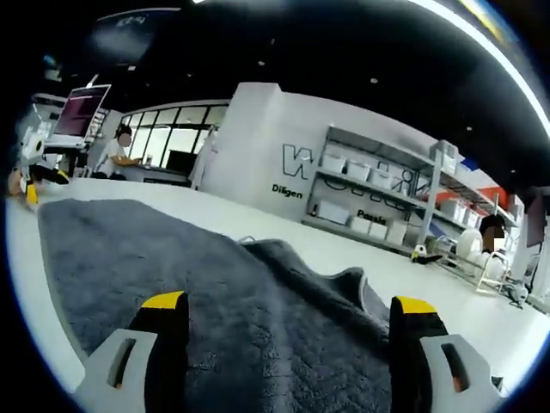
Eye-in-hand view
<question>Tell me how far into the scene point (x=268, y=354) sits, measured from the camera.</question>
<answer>Approximately 10.7 centimeters.</answer>
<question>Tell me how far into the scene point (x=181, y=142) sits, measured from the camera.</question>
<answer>Approximately 353.8 centimeters.</answer>
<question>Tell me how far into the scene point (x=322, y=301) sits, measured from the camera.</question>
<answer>Approximately 19.4 centimeters.</answer>
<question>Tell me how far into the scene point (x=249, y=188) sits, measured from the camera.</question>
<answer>Approximately 266.3 centimeters.</answer>
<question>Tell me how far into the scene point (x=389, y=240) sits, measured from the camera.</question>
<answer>Approximately 205.4 centimeters.</answer>
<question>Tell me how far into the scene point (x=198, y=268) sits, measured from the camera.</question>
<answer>Approximately 20.9 centimeters.</answer>
